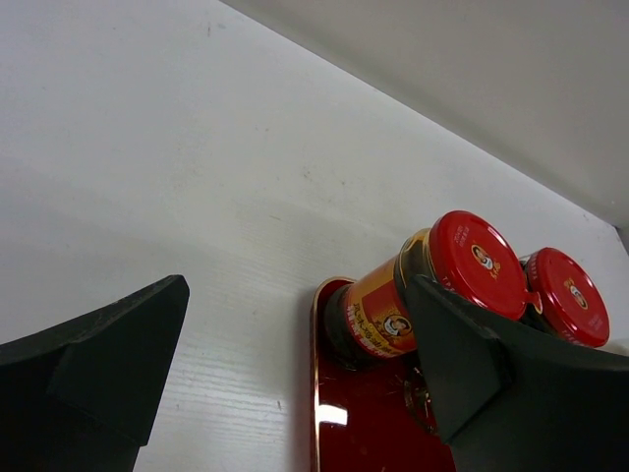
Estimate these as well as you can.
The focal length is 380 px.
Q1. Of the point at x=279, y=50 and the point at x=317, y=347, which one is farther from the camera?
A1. point at x=279, y=50

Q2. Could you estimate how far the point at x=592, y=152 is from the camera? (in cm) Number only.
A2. 61.6

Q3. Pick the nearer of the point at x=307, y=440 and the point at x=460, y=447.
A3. point at x=460, y=447

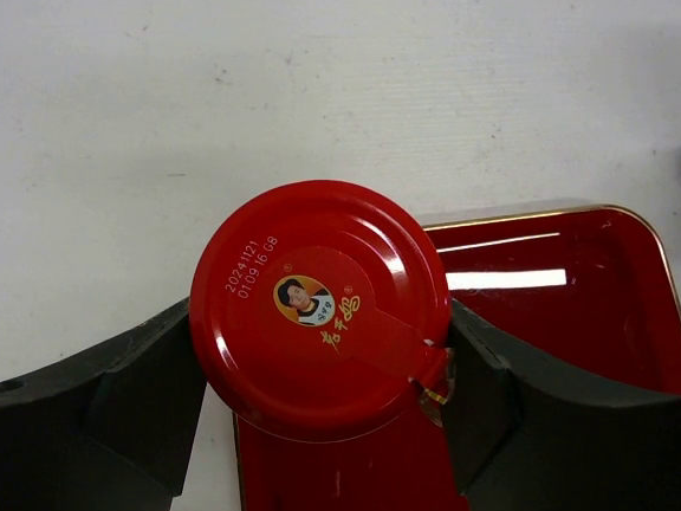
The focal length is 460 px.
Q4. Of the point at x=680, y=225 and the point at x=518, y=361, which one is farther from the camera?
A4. point at x=680, y=225

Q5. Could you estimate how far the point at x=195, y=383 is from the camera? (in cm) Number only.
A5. 12.7

